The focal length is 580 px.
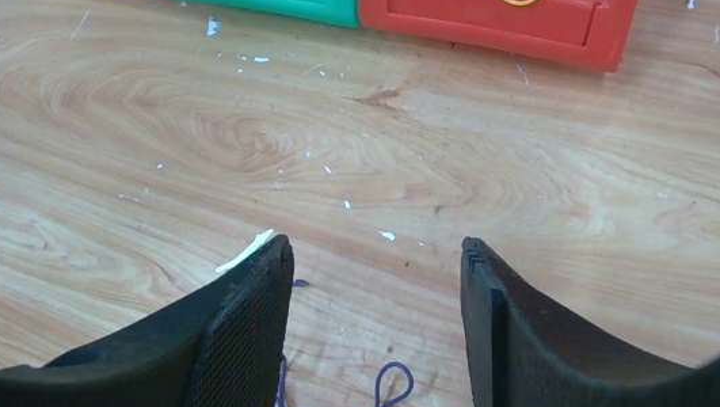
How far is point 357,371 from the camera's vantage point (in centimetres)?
25.7

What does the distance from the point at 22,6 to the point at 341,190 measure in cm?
26.6

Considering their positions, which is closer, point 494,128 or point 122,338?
point 122,338

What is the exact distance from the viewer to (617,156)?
0.250 metres

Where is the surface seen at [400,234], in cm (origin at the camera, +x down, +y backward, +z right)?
(1.4, -26.9, 1.9)

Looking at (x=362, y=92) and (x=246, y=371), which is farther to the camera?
(x=362, y=92)

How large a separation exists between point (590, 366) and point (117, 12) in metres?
0.368

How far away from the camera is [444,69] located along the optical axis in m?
0.287

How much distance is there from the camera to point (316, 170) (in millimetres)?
291

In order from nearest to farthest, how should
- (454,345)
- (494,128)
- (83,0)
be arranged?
1. (454,345)
2. (494,128)
3. (83,0)

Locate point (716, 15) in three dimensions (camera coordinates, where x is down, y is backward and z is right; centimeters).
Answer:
(-8.7, -25.5, 16.6)

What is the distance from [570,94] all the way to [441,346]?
0.130 m

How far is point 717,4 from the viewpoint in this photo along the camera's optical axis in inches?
10.10

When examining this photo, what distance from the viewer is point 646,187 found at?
243mm

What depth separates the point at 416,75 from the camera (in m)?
0.291

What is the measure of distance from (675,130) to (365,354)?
16.8 cm

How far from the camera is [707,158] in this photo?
239mm

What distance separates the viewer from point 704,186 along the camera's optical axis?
236 millimetres

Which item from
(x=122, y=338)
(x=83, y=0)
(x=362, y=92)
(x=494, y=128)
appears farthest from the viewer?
(x=83, y=0)

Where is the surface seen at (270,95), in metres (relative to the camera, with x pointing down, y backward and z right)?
(-0.058, -0.312, -0.047)

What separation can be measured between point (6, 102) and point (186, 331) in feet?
1.132

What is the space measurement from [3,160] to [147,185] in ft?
0.334

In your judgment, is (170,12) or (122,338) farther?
(170,12)
